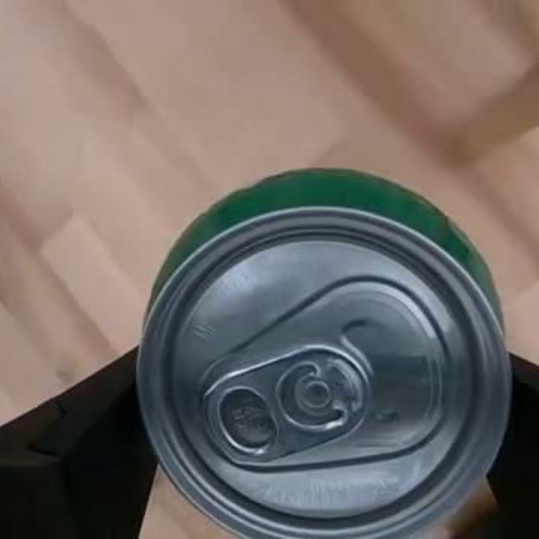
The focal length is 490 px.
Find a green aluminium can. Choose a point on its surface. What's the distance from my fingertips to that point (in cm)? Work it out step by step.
Where the fingertips would meet: at (321, 357), depth ≈ 10.9 cm
Green aluminium can: at (325, 360), depth ≈ 8.2 cm
Forward = object depth − fingertip depth = 8.2 − 10.9 = -2.7 cm
Right of the fingertips ≈ -0.2 cm
Down from the fingertips ≈ -0.4 cm
Total distance = √(forward² + right² + down²) = √((-2.7)² + (-0.2)² + (-0.4)²) = 2.7 cm
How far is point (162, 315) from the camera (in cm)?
8.2
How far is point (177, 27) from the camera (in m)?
0.329
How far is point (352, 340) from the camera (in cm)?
8.1
